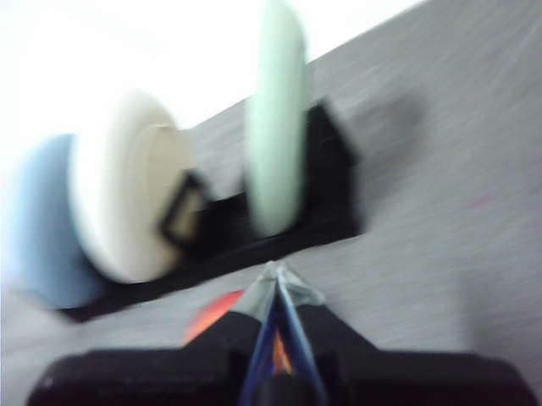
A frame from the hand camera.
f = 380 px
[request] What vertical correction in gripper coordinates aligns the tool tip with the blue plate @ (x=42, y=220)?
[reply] 78 millimetres down.
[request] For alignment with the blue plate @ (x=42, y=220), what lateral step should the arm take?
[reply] 225 millimetres left.
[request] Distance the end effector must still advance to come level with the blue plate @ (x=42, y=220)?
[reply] 222 millimetres.
